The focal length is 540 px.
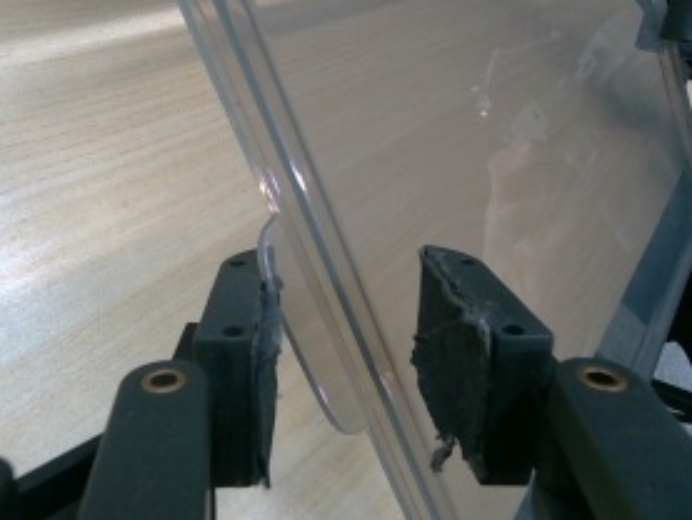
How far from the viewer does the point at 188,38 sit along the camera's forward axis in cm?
15.7

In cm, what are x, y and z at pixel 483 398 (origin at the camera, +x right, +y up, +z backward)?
(1.9, -1.9, -7.6)

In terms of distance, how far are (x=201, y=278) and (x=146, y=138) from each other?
40 mm

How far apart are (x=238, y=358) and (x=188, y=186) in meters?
0.078

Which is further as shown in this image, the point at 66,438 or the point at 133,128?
the point at 133,128

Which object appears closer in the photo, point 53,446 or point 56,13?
point 53,446

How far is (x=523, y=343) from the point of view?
2.88 inches

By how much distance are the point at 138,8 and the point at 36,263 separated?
84 millimetres

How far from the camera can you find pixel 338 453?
0.129 m

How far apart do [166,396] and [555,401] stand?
0.158 ft

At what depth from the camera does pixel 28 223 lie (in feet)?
0.360

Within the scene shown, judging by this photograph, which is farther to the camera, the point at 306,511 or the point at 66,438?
the point at 306,511

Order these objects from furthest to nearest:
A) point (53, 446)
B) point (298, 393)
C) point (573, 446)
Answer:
1. point (298, 393)
2. point (53, 446)
3. point (573, 446)

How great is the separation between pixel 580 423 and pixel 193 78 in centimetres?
13.3

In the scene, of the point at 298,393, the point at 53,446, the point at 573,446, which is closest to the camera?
the point at 573,446

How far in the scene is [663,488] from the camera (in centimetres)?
5.3

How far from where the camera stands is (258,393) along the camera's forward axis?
7.4 cm

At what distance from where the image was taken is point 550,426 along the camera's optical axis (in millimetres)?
71

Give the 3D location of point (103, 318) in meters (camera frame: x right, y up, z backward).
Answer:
(-0.052, -0.013, -0.112)

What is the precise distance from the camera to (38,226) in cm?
11.1

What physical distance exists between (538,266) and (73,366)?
16.9cm

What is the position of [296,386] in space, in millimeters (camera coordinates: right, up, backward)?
(-11, -28, -119)

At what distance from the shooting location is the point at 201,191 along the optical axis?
0.456ft
